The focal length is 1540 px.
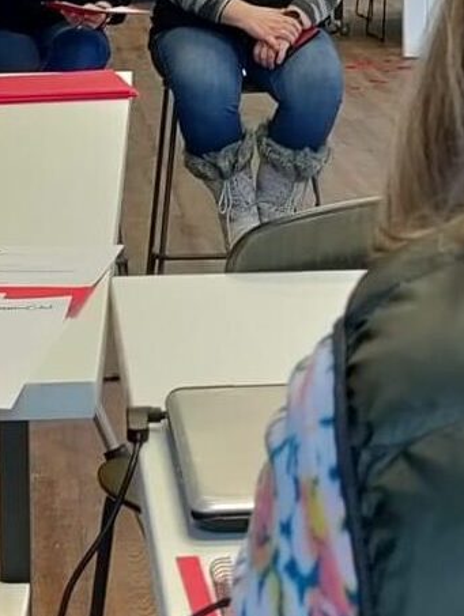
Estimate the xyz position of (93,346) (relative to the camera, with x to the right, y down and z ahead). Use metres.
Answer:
(-0.11, 0.03, 1.27)

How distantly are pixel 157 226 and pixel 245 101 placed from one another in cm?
263

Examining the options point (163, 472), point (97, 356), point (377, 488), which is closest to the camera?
point (377, 488)

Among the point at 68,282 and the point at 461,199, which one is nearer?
the point at 461,199

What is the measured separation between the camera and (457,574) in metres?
0.57

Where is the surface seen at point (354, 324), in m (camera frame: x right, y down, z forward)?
(0.05, 0.01, 0.60)

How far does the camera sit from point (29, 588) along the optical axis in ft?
4.51

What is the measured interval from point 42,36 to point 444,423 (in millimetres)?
3180

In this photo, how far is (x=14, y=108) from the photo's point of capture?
8.13ft

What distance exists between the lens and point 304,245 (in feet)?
5.09

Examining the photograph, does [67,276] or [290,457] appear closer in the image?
[290,457]

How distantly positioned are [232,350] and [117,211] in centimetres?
56

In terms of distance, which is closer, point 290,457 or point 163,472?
point 290,457

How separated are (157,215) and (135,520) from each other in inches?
60.6

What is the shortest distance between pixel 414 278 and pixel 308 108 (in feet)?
9.09

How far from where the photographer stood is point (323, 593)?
61 centimetres

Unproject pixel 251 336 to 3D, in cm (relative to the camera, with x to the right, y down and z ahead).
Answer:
(2, 2, 132)

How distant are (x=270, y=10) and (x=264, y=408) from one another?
7.78 ft

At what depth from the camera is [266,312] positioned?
139 cm

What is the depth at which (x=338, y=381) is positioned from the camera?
23.5 inches

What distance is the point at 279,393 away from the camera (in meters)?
1.09

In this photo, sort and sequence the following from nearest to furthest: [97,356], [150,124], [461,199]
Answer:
[461,199], [97,356], [150,124]

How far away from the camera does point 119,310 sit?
1376 millimetres
